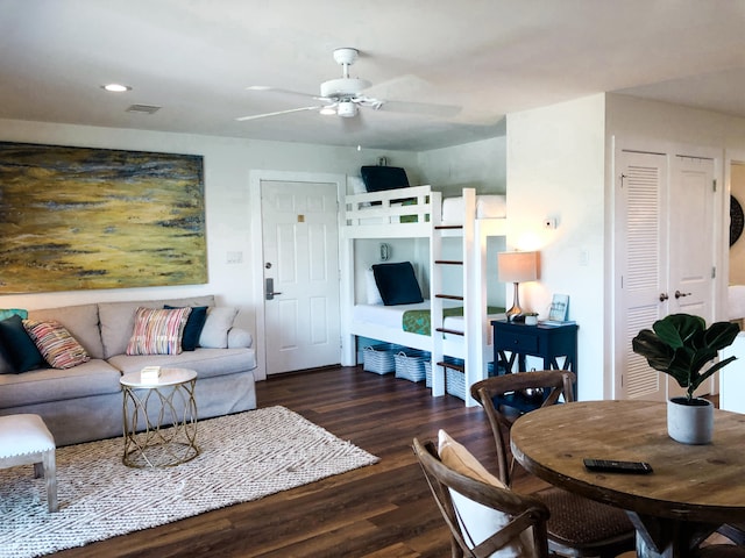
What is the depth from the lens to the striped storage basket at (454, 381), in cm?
528.5
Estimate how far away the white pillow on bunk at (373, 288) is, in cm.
653.1
